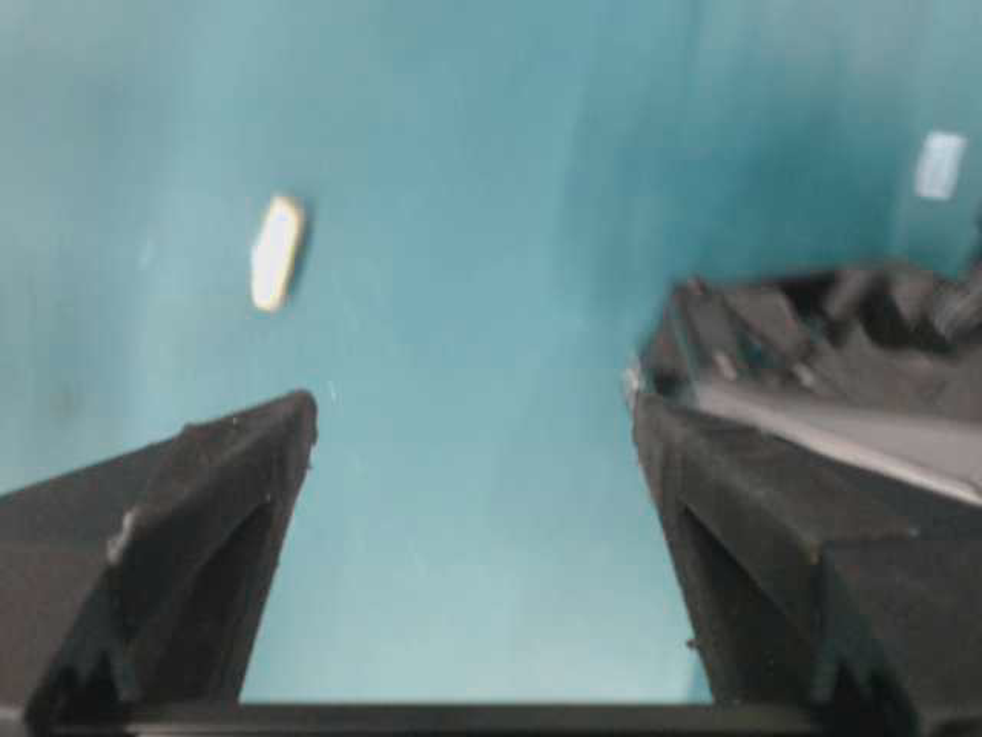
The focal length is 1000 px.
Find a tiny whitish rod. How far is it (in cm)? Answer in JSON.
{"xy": [278, 251], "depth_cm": 27.6}
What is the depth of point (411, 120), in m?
0.276
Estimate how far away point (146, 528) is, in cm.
9.5
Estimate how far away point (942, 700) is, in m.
0.077
